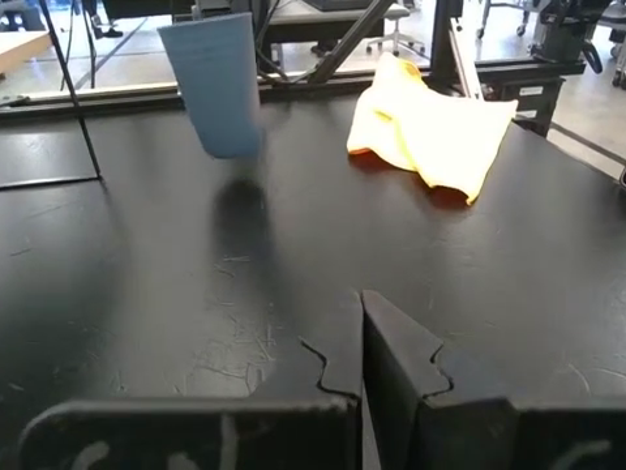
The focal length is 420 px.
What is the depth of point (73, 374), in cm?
24.8
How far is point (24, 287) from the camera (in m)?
0.314
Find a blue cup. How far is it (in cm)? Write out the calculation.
Location: (209, 45)
Edge pixels: (180, 91), (258, 83)
Apparent size = sqrt((258 - 180)^2 + (91 - 83)^2) = 78 px
Physical size ≈ 7.3 cm
Depth = focal length * physical size / apparent size = 420 * 7.3 / 78 = 39.3 cm
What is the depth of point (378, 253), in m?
0.334
